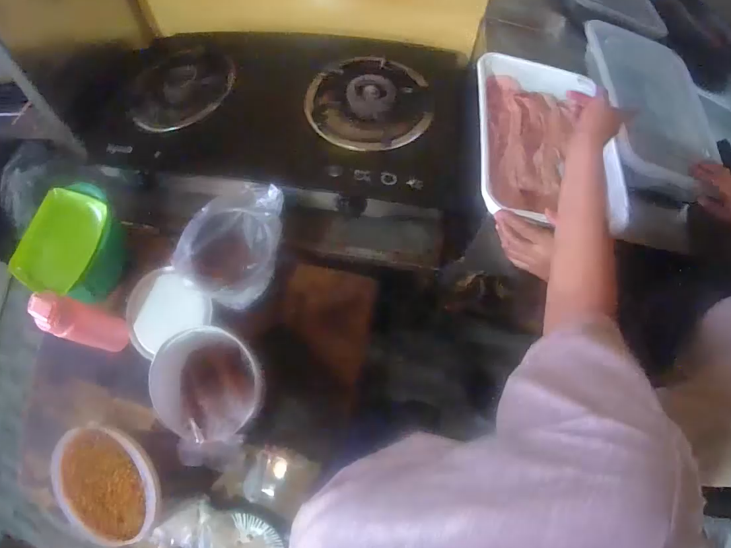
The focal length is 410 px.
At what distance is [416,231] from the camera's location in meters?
0.697

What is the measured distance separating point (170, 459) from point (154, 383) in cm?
15.5

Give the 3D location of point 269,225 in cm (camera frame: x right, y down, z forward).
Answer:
(-13.9, -6.9, 57.2)

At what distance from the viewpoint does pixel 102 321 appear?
0.596 metres

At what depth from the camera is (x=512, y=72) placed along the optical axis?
1.875 ft

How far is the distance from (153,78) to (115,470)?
75.0 cm

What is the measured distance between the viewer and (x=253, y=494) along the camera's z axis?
549 millimetres

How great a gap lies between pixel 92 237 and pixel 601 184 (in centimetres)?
75.0

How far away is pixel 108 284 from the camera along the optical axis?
0.610 m

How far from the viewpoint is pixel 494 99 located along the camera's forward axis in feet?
1.973

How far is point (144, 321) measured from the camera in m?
0.654

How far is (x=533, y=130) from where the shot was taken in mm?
573

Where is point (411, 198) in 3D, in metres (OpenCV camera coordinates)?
(0.080, -0.129, 0.688)

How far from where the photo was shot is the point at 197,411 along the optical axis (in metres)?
0.526

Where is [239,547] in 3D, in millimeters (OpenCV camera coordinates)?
(-200, 451, 532)
